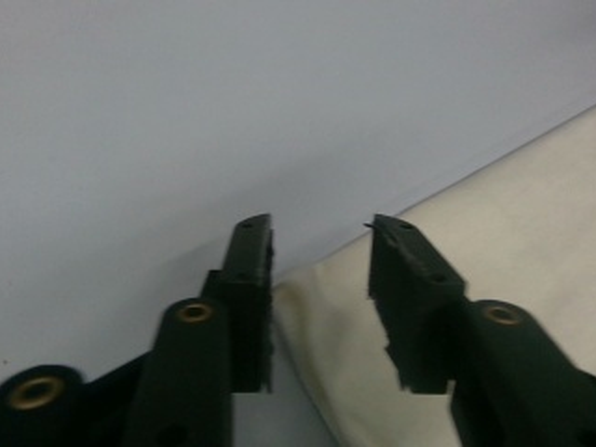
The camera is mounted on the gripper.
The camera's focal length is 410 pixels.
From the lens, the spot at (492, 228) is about 14.0 centimetres away.
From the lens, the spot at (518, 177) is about 15.2 centimetres away.
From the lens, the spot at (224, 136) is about 15.1 centimetres away.
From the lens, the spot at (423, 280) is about 7.4 centimetres away.
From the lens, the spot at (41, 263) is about 12.1 centimetres away.
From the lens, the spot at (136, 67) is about 16.4 centimetres away.
